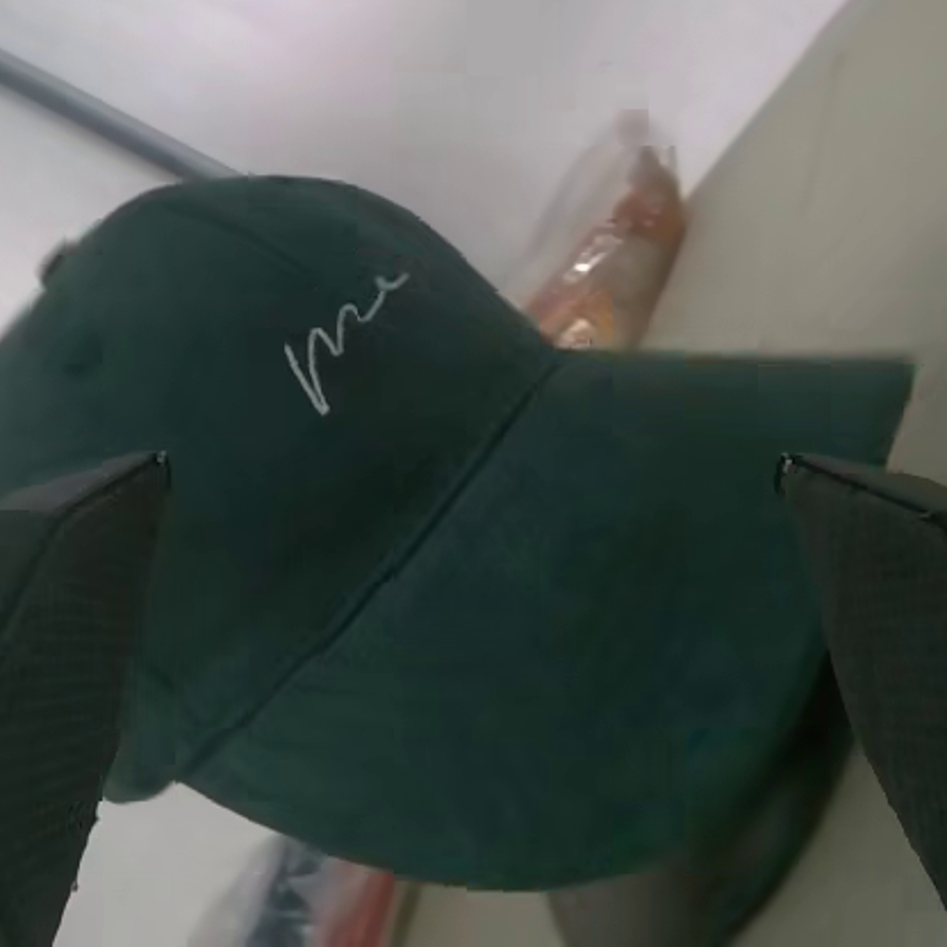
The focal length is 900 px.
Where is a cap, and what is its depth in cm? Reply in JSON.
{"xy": [481, 627], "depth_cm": 17.1}
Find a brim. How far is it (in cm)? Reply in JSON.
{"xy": [451, 766], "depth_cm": 16.9}
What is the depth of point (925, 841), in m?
0.078
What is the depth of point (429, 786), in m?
0.169
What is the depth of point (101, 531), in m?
0.083
